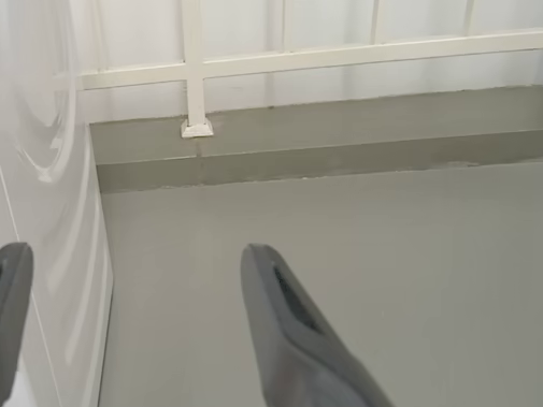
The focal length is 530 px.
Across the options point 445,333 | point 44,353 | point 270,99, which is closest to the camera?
point 44,353

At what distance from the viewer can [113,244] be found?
1020mm

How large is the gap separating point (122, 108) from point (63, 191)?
86.9 cm

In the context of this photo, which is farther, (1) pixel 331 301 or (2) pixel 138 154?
(2) pixel 138 154

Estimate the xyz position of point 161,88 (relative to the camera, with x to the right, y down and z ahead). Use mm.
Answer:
(-281, -300, 1354)

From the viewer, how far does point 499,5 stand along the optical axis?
1380 mm

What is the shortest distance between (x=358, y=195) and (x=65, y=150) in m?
0.755

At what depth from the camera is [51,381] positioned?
0.442 m

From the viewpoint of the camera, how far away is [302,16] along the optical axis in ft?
4.355

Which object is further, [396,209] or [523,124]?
[523,124]

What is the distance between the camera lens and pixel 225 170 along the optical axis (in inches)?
48.47

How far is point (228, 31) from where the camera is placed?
4.292ft

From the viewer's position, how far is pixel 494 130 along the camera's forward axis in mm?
1310

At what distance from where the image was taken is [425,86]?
151.5cm

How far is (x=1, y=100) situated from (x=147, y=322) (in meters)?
0.536

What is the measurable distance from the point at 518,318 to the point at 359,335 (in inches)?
9.12

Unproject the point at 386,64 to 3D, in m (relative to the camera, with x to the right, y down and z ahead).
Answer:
(0.276, -0.350, 1.471)

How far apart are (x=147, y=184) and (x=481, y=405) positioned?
0.786 meters

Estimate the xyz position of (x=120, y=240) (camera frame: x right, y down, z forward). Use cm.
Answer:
(-30.0, 7.4, 103.2)

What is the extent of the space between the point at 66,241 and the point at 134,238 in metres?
0.502

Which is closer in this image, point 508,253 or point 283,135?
point 508,253

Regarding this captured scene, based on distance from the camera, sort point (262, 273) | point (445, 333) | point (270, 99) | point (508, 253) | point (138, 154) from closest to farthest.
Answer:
point (262, 273) < point (445, 333) < point (508, 253) < point (138, 154) < point (270, 99)

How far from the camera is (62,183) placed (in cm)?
54.7
